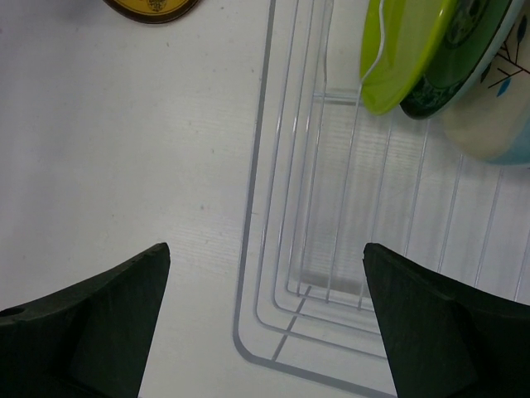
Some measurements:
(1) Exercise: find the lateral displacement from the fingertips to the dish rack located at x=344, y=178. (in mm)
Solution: Something like 76 mm to the right.
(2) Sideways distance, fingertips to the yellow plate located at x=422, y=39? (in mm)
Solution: From here, 86 mm to the right.
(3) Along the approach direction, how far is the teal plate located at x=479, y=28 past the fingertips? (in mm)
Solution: Roughly 123 mm ahead of the tips.
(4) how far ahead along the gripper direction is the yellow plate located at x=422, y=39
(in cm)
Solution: 10.0 cm ahead.
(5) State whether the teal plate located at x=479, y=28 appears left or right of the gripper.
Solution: That's right.
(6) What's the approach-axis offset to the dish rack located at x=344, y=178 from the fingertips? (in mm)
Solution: It's 142 mm.
